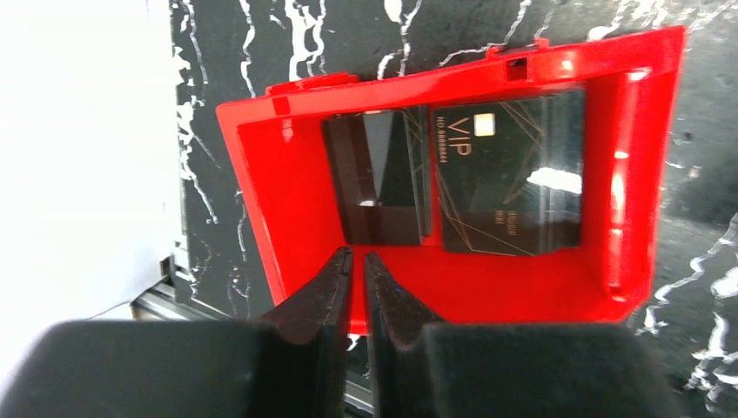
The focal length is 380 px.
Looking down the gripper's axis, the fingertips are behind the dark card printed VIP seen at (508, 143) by 6.7 cm.
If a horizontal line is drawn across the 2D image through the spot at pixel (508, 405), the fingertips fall above it.
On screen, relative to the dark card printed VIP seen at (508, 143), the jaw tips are lower.
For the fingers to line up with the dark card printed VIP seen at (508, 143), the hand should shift 7.6 cm to the right.
